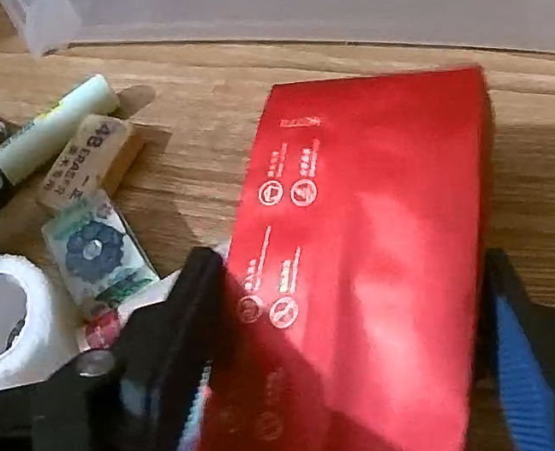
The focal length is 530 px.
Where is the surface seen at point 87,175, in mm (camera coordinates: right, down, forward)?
(-63, -15, 167)

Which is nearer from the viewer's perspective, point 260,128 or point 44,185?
point 260,128

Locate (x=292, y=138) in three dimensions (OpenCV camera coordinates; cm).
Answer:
(0.3, -2.1, 12.4)

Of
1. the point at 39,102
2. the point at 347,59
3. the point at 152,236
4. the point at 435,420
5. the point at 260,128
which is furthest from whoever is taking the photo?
the point at 39,102

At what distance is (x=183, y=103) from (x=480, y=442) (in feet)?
0.493

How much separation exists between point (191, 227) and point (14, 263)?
56 mm

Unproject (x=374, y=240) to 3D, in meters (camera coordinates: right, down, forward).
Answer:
(0.019, 0.003, 0.105)

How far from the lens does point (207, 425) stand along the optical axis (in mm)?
99

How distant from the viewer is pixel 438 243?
10.0 centimetres

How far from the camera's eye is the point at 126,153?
0.174m

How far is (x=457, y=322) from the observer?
93 mm

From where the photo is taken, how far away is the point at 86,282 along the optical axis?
14.5cm

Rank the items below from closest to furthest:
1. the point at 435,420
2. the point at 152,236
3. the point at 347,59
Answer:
the point at 435,420 → the point at 152,236 → the point at 347,59

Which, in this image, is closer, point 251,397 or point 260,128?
point 251,397

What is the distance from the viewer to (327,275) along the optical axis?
0.345ft

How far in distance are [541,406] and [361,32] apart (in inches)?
5.99

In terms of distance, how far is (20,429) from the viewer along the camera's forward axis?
0.074 meters

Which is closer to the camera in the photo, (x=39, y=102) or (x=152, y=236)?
(x=152, y=236)

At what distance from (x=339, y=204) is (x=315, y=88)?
3.6cm

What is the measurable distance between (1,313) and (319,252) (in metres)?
0.099

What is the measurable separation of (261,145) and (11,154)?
105 millimetres

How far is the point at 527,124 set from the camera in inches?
6.25

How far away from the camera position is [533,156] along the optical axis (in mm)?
152
